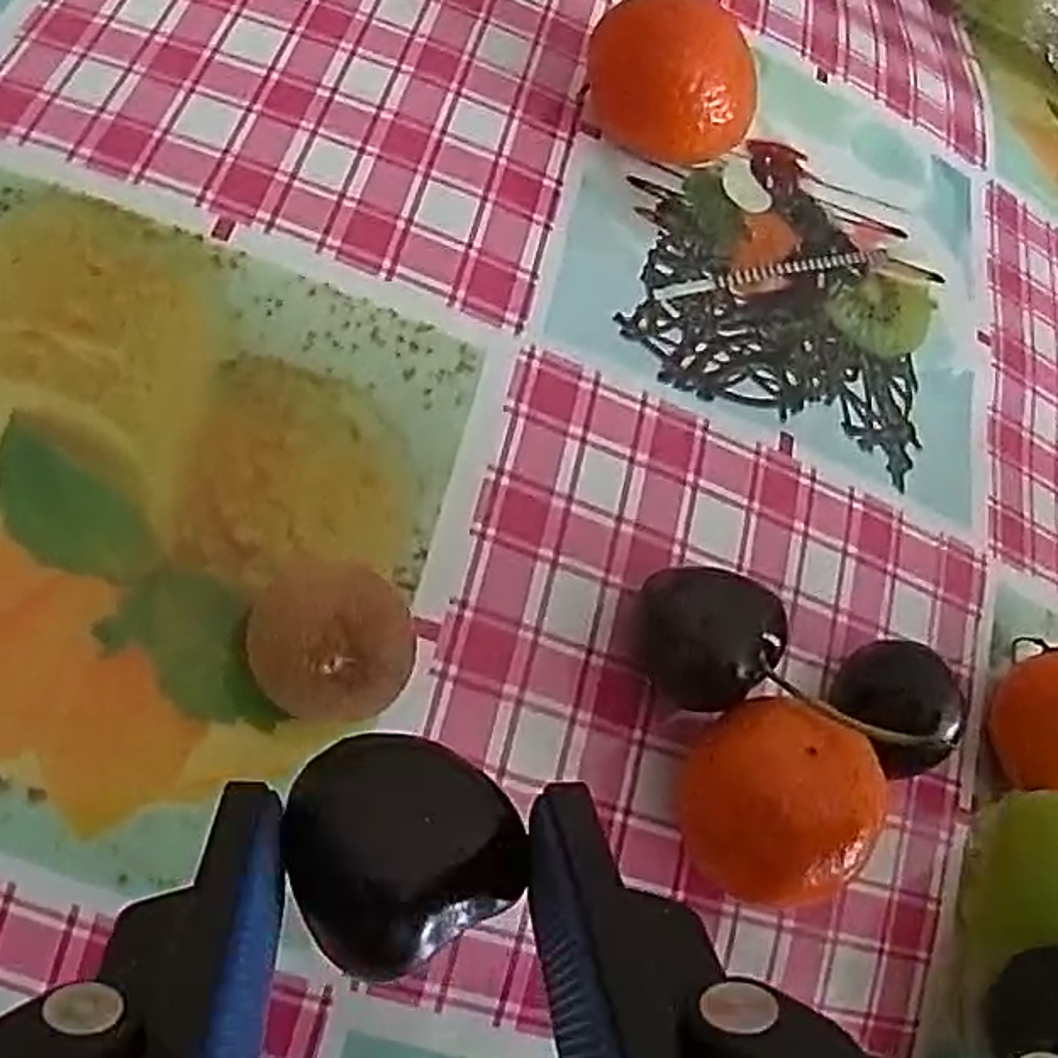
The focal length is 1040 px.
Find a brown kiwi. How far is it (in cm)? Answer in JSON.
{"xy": [329, 634], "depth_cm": 15.0}
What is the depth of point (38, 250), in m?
0.18
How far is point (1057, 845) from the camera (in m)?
0.12
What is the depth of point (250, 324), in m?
0.18
